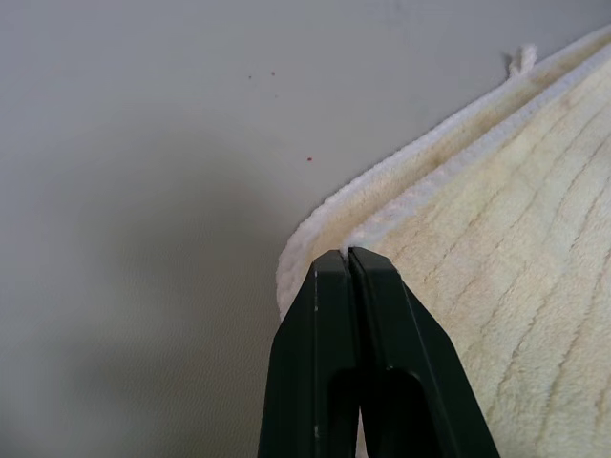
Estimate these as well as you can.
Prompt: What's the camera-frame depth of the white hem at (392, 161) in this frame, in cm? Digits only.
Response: 16.6

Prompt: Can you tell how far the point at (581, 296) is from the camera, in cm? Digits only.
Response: 14.0

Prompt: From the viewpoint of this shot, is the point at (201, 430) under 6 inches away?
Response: Yes

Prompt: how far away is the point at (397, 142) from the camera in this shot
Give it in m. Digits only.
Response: 0.179

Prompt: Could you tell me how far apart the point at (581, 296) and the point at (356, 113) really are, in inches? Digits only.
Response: 4.8

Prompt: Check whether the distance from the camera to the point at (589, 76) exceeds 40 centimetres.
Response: No

